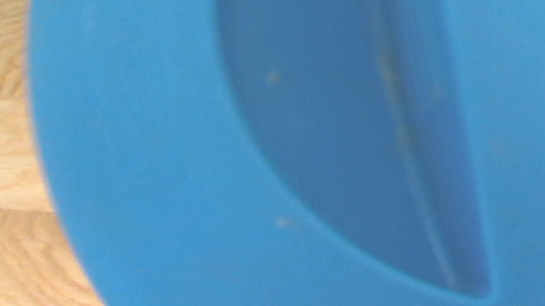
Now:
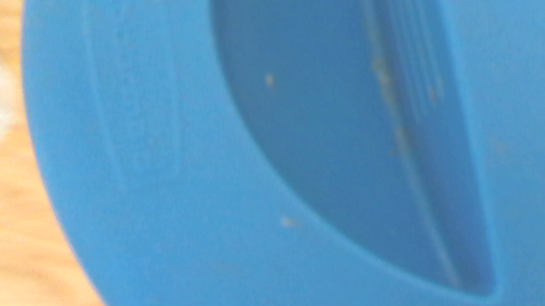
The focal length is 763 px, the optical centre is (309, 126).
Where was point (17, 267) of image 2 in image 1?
out of view
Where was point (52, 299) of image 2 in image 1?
out of view
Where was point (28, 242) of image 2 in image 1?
out of view
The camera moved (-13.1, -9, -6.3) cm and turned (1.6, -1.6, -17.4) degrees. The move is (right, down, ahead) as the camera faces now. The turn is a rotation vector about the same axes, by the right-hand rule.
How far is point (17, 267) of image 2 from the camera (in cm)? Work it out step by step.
Match in image 1: out of view, so can't triangulate
Estimated depth ≈ 39.0 cm
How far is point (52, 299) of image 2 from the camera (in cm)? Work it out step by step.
Match in image 1: out of view, so can't triangulate
Estimated depth ≈ 38.8 cm
